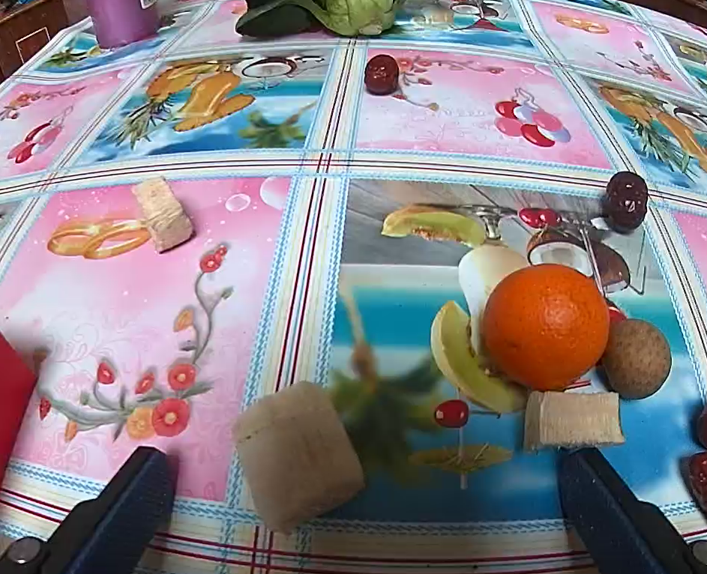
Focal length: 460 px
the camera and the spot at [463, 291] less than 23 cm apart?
Yes
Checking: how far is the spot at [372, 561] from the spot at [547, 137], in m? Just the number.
0.201
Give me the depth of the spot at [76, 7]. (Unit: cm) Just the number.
93.5
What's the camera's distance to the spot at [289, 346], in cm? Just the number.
13.3
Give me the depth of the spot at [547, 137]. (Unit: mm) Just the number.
206
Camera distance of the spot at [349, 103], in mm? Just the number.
223
